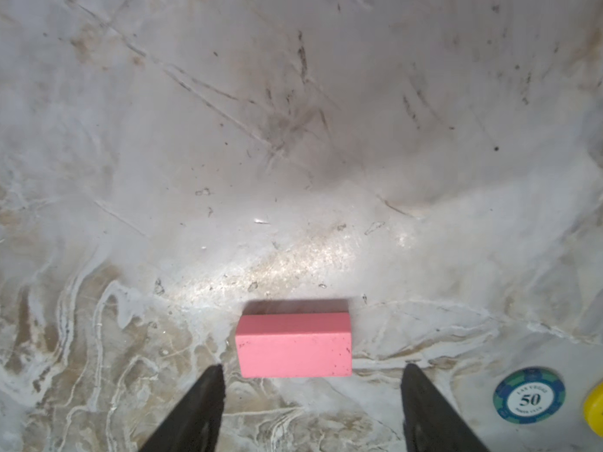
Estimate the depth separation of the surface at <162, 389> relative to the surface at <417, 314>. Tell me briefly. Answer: Something like 35 mm.
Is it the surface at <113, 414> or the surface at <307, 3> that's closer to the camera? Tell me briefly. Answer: Going with the surface at <307, 3>.
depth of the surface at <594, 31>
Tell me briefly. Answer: 104 mm or so.
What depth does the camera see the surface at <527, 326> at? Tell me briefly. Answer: 157 mm or so.
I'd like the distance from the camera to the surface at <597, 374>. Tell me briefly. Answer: 166 mm.
